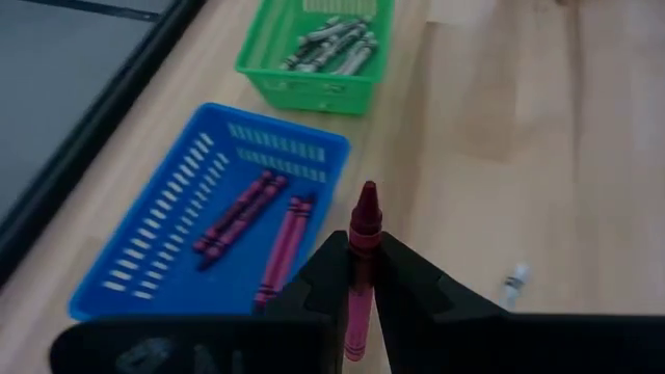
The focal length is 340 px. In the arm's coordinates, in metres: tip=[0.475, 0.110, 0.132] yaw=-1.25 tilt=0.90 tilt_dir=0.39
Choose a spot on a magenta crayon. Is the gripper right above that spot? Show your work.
Magenta crayon: pixel (361, 261)
Spot straight below the gripper: (365, 248)
Gap right in the picture ~ -0.001 m
Gap up in the picture ~ -0.009 m
Picture right, in the arm's axes = (cos(yaw), sin(yaw)) = (cos(-1.25), sin(-1.25)) = (0.315, -0.949)
Picture up, in the arm's axes = (-sin(yaw), cos(yaw)) = (0.949, 0.315)
Move = gap right * picture right + gap up * picture up = -0.001 * (0.315, -0.949) + (-0.009) * (0.949, 0.315) = (-0.009, -0.002) m
New position = tip + move = (0.475, 0.110) + (-0.009, -0.002) = (0.466, 0.108) m
Length of the move = sqrt((-0.009)**2 + (-0.002)**2) = 0.009 m
Lined up (within 0.02 m)? 0.009 < 0.02, so yes
